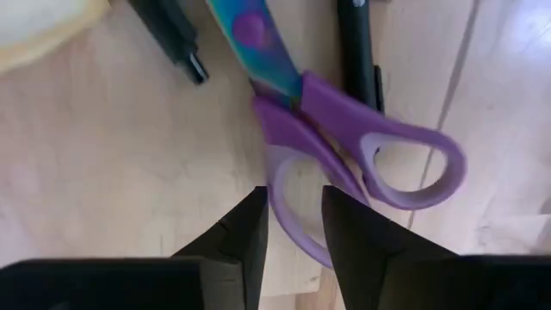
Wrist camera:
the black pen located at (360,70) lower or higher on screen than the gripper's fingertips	Higher.
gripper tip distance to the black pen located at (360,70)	5.4 centimetres.
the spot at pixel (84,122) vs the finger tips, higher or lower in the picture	Higher.
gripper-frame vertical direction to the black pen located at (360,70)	Up.
